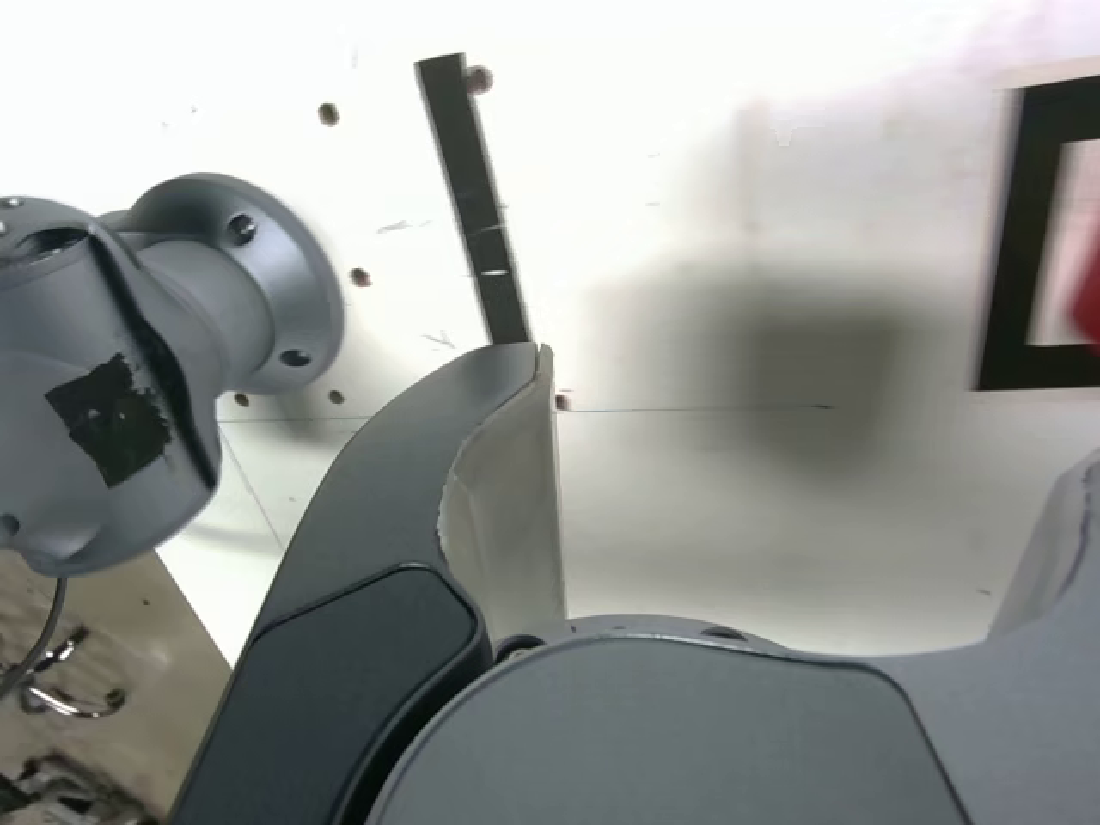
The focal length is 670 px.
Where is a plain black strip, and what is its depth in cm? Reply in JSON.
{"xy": [456, 128], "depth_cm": 24.9}
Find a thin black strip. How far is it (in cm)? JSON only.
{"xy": [1059, 112], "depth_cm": 20.2}
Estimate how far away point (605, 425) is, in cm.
30.4
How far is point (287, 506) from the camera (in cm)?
39.0
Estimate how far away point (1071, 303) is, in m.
0.229
